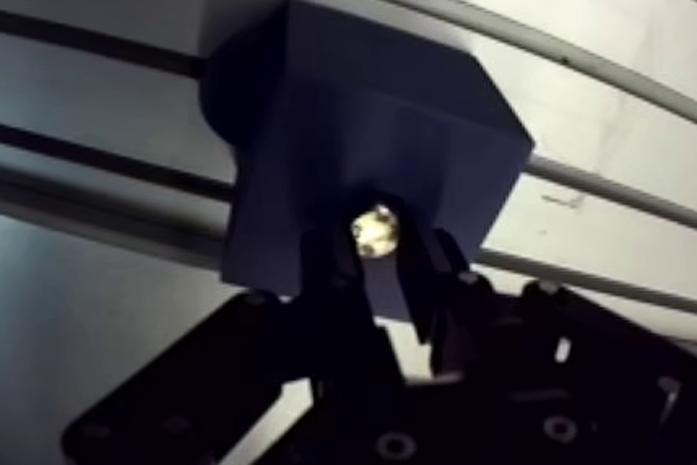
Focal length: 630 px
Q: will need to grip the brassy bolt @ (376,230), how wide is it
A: 1.4 cm
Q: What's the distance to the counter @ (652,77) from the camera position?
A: 22.4 cm
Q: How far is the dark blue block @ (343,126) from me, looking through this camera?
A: 16.5 cm
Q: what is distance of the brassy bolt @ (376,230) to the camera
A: 17.4 cm
